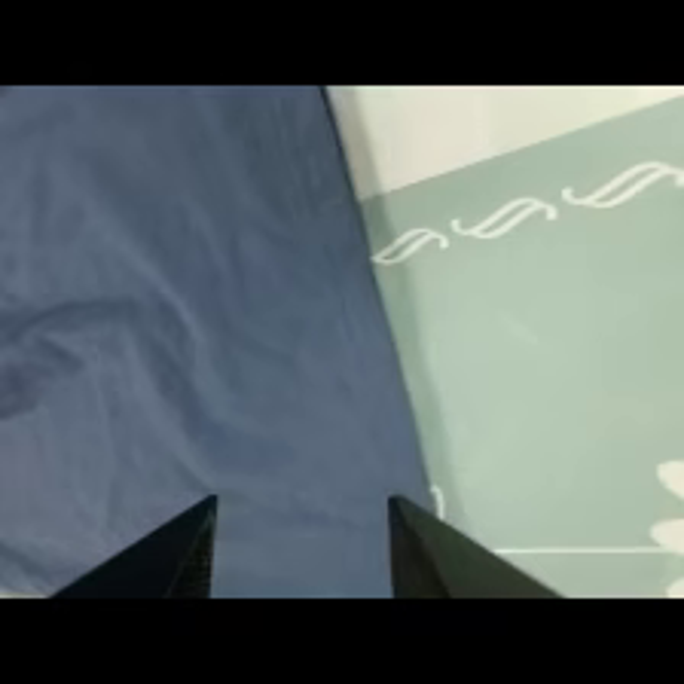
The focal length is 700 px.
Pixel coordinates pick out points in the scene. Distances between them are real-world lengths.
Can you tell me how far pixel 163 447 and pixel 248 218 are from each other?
126 millimetres

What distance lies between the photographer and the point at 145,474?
0.352 metres

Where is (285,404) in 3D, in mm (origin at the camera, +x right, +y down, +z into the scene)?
(-5, 10, 292)

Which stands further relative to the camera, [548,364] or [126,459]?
[126,459]

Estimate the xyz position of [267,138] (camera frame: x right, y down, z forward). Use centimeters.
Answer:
(-1.1, -8.8, 25.6)

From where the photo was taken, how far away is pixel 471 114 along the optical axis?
21.8 cm

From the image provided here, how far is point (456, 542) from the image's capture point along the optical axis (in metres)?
0.160

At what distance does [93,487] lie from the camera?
0.377 meters

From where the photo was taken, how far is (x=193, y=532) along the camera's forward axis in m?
0.165

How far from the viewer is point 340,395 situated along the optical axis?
276 mm

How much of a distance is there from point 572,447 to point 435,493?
0.185 feet

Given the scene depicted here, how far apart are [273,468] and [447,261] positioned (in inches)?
4.80

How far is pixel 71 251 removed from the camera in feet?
1.065

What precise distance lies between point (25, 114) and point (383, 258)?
17.5 cm

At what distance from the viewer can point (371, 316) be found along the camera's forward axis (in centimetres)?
25.9

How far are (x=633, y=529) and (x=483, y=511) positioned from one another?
51 mm

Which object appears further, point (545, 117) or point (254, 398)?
point (254, 398)

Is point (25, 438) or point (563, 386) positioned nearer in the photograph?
point (563, 386)

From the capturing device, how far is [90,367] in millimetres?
348

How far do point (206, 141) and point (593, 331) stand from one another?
0.518ft

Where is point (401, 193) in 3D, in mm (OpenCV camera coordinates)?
(36, -63, 238)
